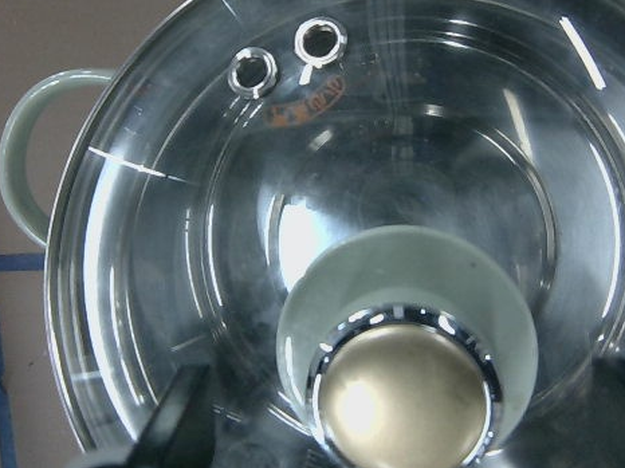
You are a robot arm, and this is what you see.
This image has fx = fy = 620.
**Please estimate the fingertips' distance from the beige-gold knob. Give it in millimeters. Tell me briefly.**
Approximately 22 millimeters.

